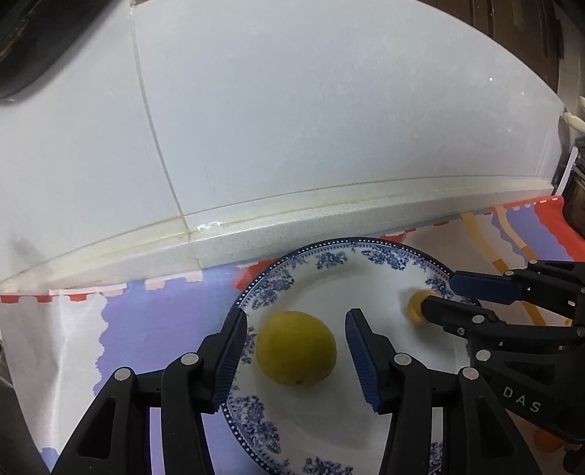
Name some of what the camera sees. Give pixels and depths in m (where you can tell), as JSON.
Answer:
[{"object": "large yellow-green round fruit", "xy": [296, 348], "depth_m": 0.117}, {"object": "blue-and-white floral china plate", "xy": [329, 471]}]

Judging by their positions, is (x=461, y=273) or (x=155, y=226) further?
(x=155, y=226)

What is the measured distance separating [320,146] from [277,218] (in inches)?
2.86

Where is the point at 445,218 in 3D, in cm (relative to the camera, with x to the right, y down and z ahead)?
(18.5, -2.6, 24.8)

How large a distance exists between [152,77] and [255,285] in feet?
0.594

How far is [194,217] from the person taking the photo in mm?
199

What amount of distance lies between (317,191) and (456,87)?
0.181m

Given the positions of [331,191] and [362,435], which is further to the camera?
[331,191]

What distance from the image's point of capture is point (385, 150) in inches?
7.75

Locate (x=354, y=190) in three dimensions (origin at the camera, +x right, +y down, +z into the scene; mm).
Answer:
(58, -45, 218)

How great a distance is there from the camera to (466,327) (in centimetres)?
9.4

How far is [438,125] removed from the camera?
0.606 ft

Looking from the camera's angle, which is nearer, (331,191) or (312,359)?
(312,359)

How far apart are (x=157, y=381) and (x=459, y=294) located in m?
0.191

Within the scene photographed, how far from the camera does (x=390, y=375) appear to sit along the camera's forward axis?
6.6cm

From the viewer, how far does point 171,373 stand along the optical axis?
62 millimetres

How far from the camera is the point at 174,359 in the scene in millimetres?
155

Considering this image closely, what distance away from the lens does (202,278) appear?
0.682ft
